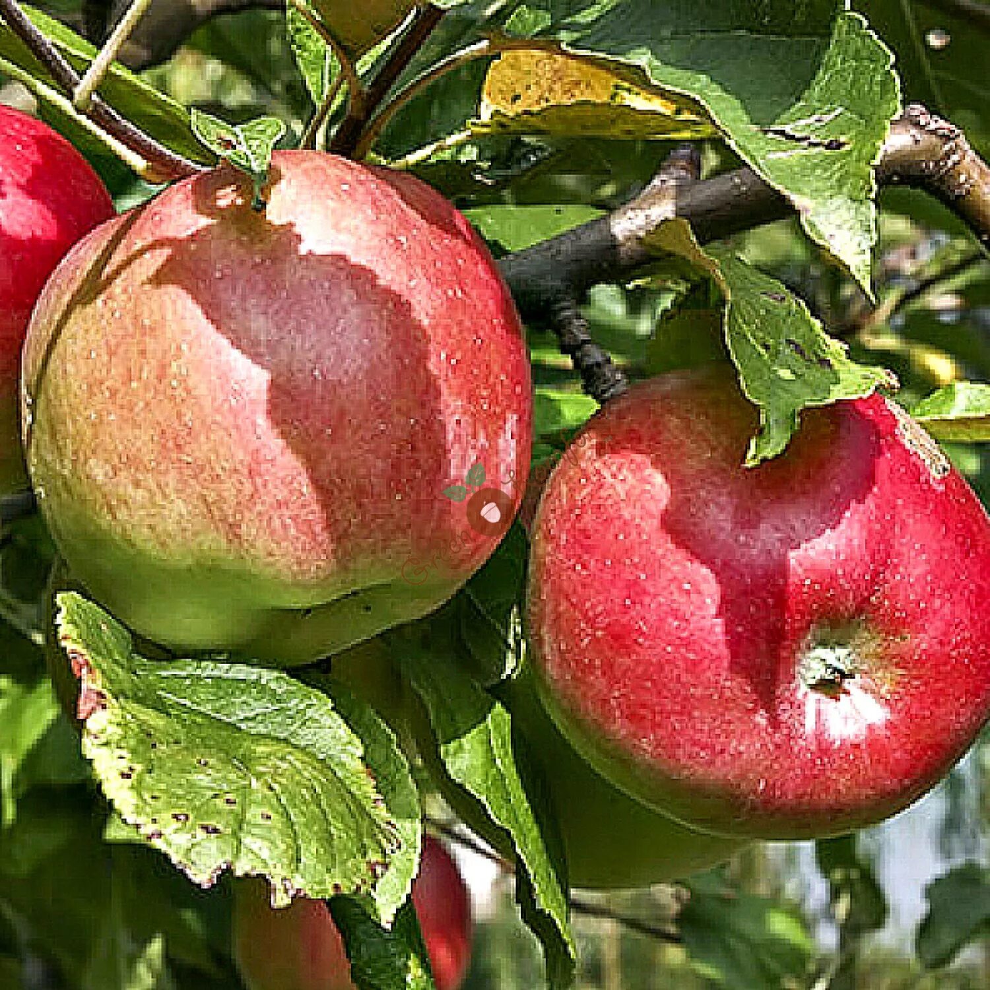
Work out how far the leaf with brown spots near <245, 768> is from the yellowing leaf near <582, 99>. Answer in a sentence.
=> From the leaf with brown spots near <245, 768> to the yellowing leaf near <582, 99> it is 0.123 m.
